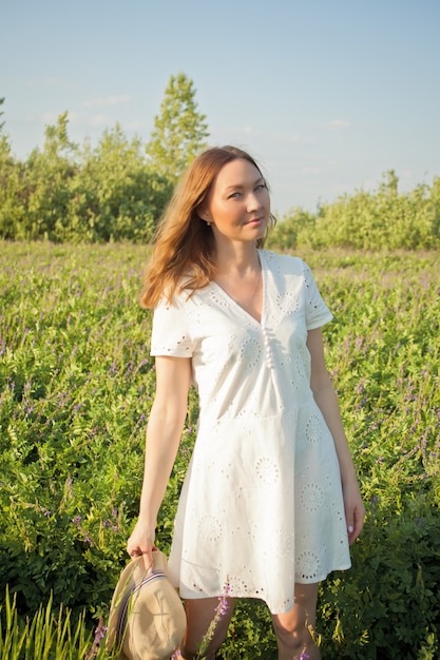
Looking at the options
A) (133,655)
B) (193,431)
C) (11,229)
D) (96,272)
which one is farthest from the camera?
(11,229)

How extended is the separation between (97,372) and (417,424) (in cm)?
237

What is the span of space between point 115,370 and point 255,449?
3.14 meters

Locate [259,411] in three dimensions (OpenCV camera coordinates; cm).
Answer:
(13, 27, 226)

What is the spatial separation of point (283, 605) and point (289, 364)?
802 millimetres

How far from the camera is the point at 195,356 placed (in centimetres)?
239

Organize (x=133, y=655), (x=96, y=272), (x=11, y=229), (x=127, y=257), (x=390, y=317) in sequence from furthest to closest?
(x=11, y=229) > (x=127, y=257) > (x=96, y=272) > (x=390, y=317) > (x=133, y=655)

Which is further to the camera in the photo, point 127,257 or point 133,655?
point 127,257

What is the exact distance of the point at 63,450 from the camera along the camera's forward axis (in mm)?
4211

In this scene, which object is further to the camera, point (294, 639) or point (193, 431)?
point (193, 431)

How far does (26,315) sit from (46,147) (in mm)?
17748

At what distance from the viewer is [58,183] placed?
19953 millimetres

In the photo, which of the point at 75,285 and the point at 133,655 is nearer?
the point at 133,655

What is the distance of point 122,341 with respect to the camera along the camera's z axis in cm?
604

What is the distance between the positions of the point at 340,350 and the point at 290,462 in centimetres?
374

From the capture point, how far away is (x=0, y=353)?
5410 millimetres

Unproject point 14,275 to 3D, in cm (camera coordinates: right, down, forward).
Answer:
(-259, -68, 846)

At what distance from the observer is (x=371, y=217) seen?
20.9 metres

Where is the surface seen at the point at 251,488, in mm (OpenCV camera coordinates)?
(107, 538, 2279)

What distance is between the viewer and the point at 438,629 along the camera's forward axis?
308 cm

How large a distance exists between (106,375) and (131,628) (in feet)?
10.3

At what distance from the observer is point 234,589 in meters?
2.29

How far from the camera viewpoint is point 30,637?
221 cm
